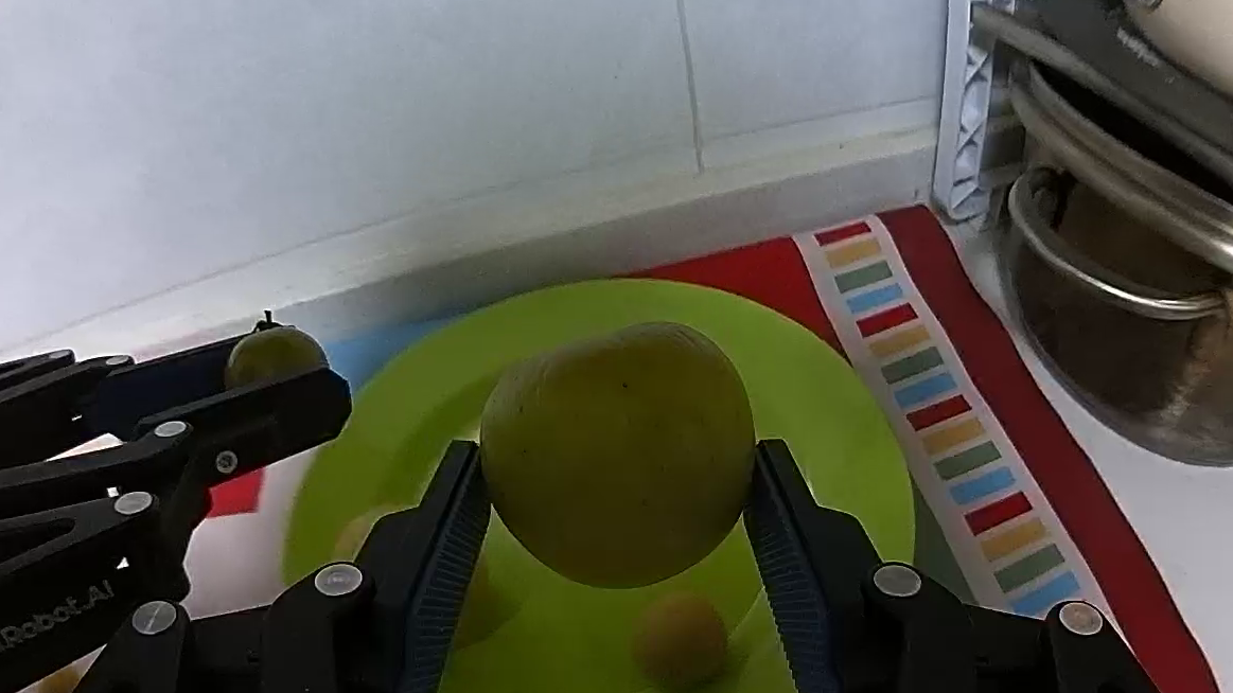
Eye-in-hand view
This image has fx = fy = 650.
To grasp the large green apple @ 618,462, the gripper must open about 4.5 centimeters.
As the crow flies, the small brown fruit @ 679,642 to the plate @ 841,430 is 9.5 centimeters.
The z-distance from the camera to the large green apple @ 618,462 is 9.5 centimeters.
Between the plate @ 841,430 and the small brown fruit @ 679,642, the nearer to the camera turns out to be the small brown fruit.
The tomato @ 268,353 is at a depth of 14.8 centimeters.
